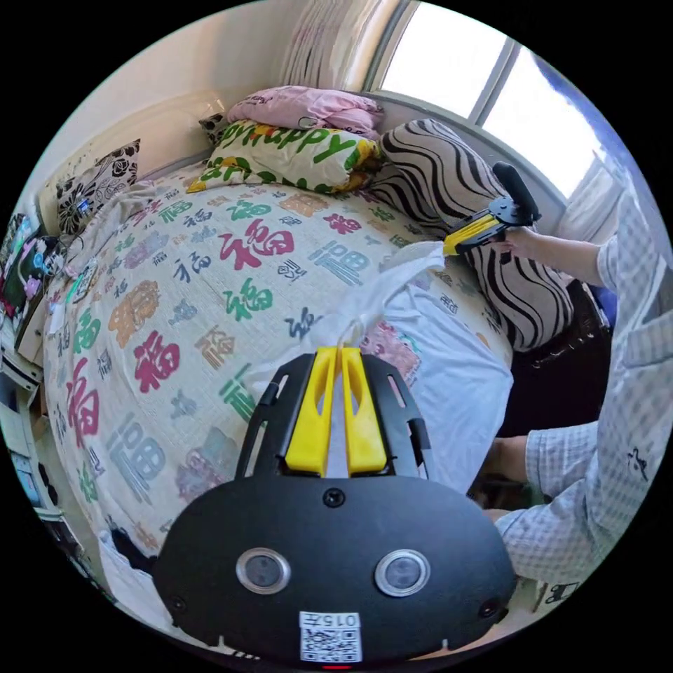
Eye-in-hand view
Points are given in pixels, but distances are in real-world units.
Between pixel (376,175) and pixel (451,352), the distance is 101.2 centimetres.
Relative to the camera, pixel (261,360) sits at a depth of 39.4 centimetres.
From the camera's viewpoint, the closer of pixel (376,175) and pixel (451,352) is pixel (451,352).
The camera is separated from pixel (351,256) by 59.9 centimetres.
